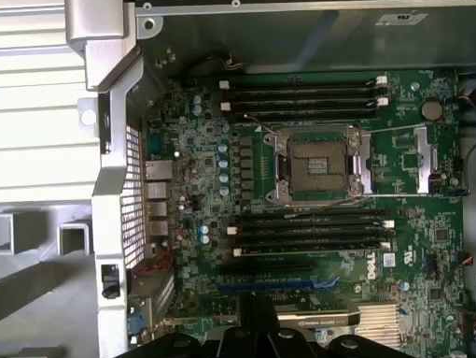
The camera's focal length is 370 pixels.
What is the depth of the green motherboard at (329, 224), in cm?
36.7
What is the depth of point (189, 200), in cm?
35.9
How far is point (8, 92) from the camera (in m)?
0.371
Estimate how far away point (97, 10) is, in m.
0.207
